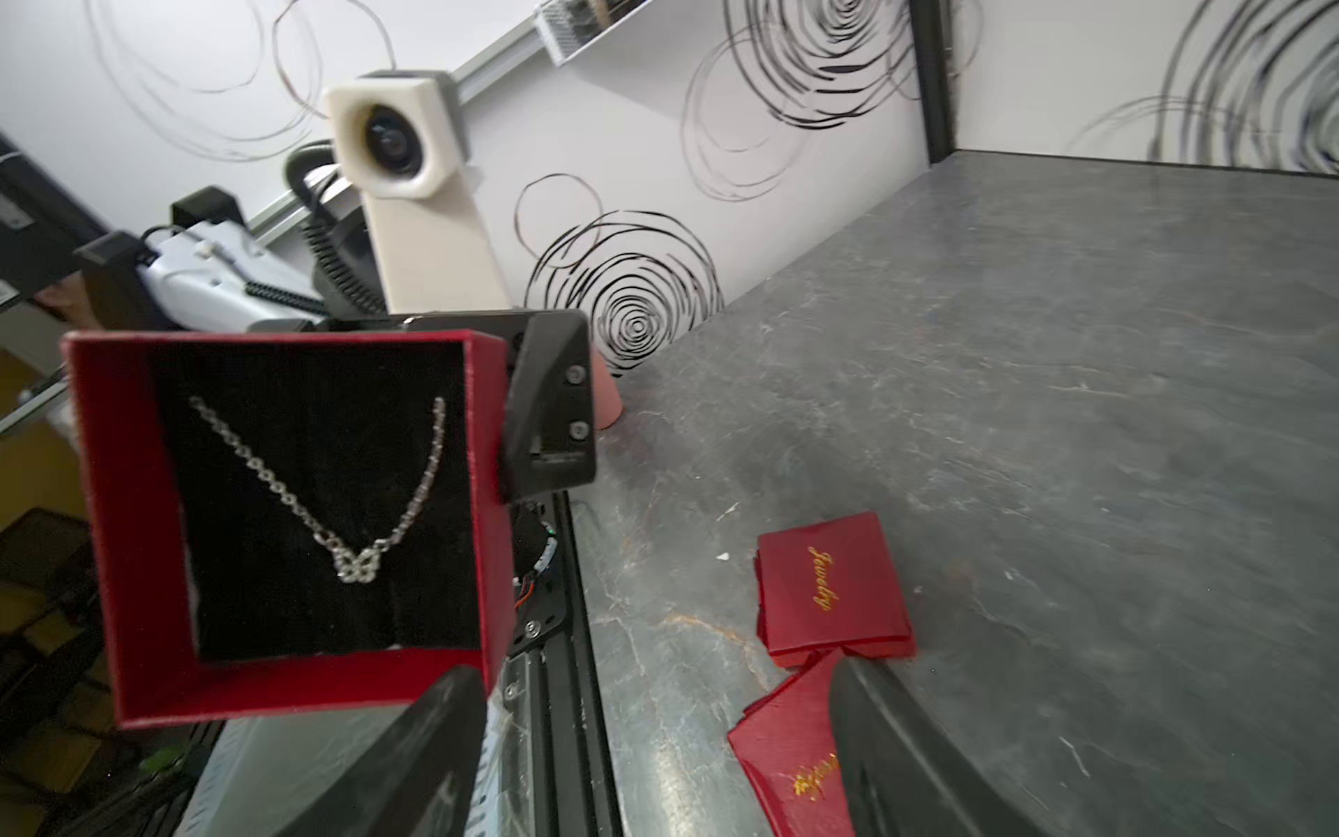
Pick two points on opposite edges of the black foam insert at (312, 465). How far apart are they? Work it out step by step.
Physical span: about 7.3 cm
Endpoints: (306, 344), (323, 652)
Apparent span = sqrt((323 - 306)^2 + (652 - 344)^2) = 308 px
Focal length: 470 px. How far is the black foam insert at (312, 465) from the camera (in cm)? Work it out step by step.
Distance from the camera = focal length * physical span / apparent span = 470 * 7.3 / 308 = 11.1 cm
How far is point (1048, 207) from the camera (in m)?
0.51
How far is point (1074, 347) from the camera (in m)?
0.38
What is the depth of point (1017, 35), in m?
0.59
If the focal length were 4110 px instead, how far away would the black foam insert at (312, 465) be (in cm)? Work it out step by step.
Distance from the camera = focal length * physical span / apparent span = 4110 * 7.3 / 308 = 97.4 cm
